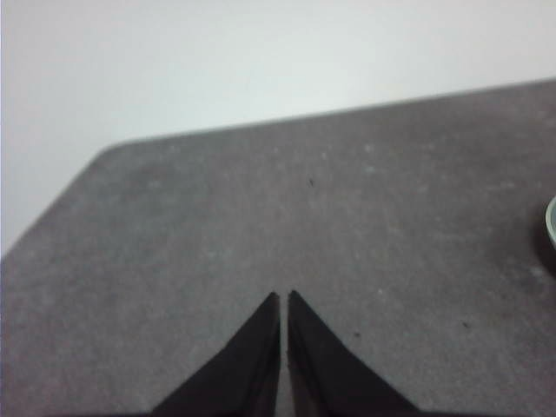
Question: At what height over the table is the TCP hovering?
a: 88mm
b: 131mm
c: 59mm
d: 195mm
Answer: b: 131mm

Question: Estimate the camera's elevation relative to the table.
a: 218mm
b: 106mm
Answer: a: 218mm

